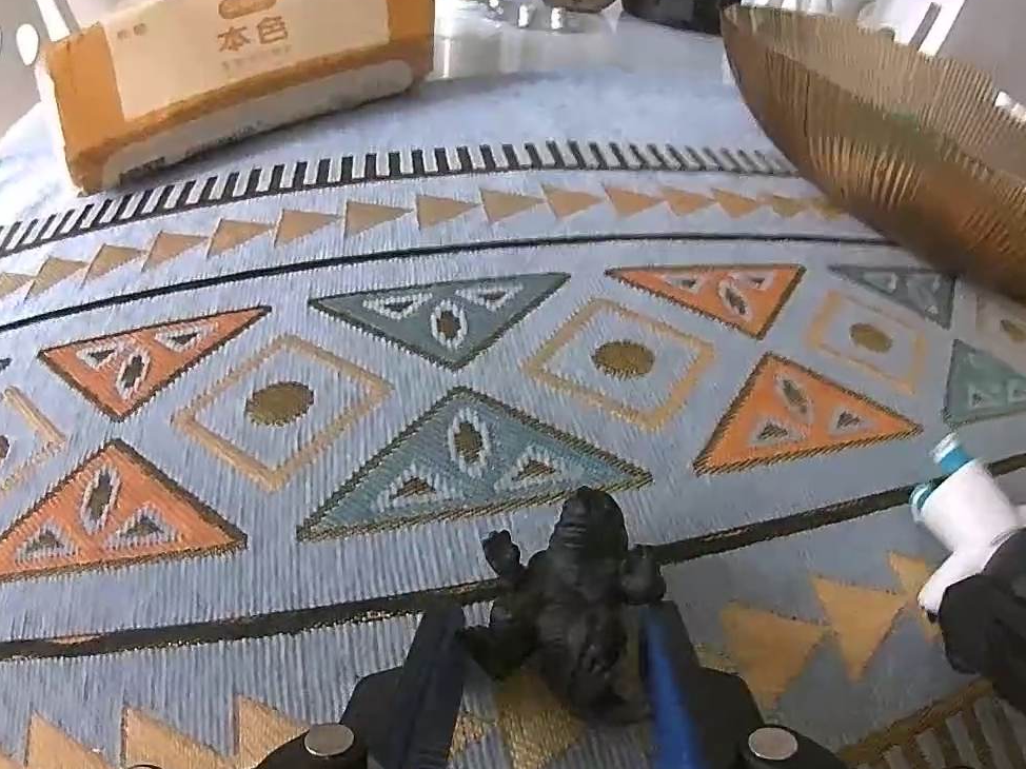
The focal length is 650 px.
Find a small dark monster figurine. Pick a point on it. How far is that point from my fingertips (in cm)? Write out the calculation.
Where the fingertips would meet: at (545, 622), depth ≈ 13.1 cm
Small dark monster figurine: at (556, 616), depth ≈ 11.9 cm
Ahead = object depth − fingertip depth = 11.9 − 13.1 = -1.2 cm
Right of the fingertips ≈ 0.2 cm
Down from the fingertips ≈ -0.4 cm
Total distance = √(ahead² + right² + down²) = √((-1.2)² + 0.2² + (-0.4)²) = 1.3 cm
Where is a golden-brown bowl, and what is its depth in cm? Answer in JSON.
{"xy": [902, 136], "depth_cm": 18.2}
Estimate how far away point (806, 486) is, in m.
0.163
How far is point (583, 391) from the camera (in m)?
0.176
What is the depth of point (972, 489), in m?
0.135
